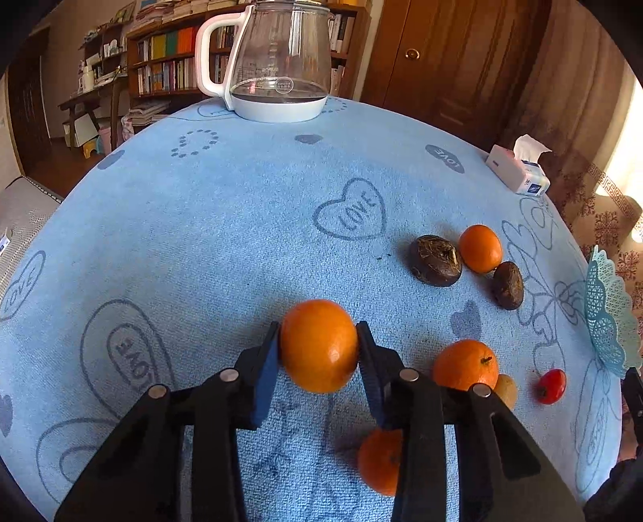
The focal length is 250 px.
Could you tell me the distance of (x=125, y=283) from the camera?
12.1 centimetres

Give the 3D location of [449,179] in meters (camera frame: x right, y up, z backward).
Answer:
(0.164, 0.107, -0.266)

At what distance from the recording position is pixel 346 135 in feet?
0.928

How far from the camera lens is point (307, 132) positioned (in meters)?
0.271

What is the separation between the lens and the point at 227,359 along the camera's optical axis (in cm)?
11.3

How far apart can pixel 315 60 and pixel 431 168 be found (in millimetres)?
216

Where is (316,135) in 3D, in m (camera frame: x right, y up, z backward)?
(-0.002, 0.155, -0.268)

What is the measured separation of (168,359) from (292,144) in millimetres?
234

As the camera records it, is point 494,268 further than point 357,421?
Yes

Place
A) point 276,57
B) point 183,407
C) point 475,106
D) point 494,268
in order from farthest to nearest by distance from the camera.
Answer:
point 475,106 → point 276,57 → point 494,268 → point 183,407

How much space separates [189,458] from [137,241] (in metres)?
0.142

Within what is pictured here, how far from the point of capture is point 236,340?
0.392 ft

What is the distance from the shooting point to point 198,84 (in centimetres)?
24.8

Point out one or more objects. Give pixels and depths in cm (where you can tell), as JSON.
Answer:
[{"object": "orange mandarin", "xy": [318, 344], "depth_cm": 9.5}, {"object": "glass kettle", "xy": [277, 60]}, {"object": "small tan fruit", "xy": [507, 388], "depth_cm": 9.9}, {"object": "red tomato", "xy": [551, 386]}]

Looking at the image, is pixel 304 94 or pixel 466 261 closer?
pixel 466 261

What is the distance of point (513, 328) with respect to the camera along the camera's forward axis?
0.495 ft

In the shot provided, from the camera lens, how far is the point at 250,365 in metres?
0.083

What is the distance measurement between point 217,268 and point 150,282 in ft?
0.150
